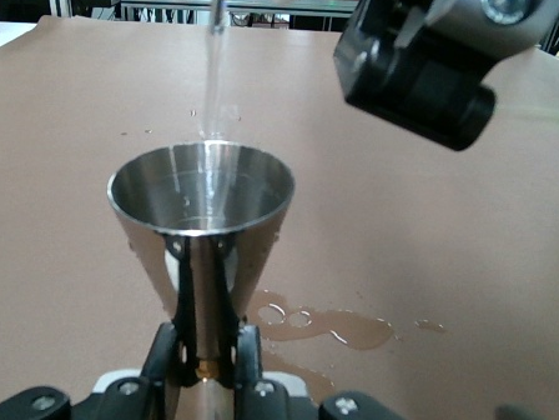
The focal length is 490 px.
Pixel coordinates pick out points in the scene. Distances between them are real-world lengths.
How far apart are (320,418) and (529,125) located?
2.395ft

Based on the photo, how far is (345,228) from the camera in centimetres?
45.4

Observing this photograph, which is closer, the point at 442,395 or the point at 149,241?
the point at 149,241

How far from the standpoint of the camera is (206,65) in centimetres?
87.7

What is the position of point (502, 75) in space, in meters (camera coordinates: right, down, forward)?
(0.429, -0.260, 0.957)

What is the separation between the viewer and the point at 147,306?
0.343 meters

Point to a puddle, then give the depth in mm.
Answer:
[335,324], 348 mm

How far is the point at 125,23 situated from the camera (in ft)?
3.741

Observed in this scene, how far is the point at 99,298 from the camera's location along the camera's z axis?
345mm

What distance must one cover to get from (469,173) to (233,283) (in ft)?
1.725

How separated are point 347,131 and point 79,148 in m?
0.344

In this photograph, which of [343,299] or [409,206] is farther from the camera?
[409,206]

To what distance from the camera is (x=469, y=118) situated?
169mm

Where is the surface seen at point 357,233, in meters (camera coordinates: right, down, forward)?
(0.070, 0.021, 0.450)

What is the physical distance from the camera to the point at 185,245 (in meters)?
0.098

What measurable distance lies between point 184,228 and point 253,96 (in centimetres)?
64.1

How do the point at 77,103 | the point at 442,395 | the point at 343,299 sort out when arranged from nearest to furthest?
1. the point at 442,395
2. the point at 343,299
3. the point at 77,103

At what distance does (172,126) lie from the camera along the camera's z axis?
2.045 ft
